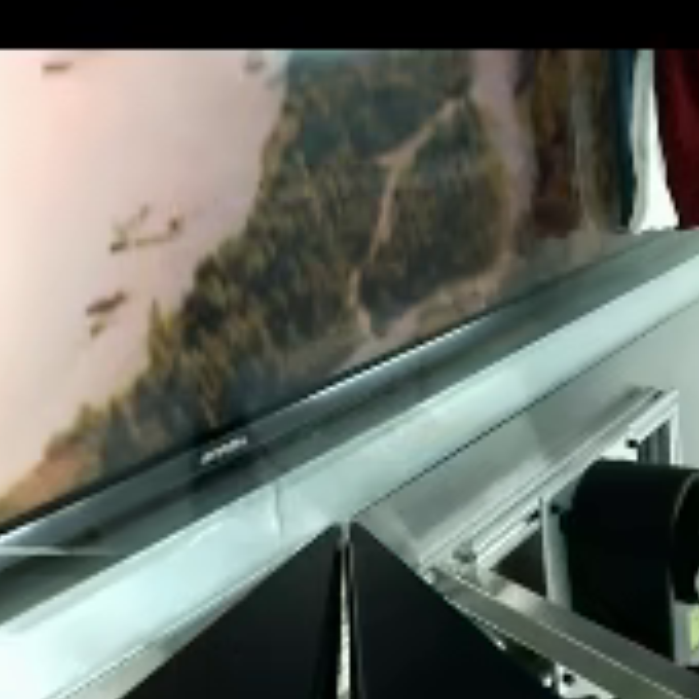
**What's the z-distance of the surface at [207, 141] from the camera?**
I'd say 448mm.

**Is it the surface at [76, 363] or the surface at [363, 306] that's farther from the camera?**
That's the surface at [363, 306].

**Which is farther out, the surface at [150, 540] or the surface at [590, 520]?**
The surface at [590, 520] is further.

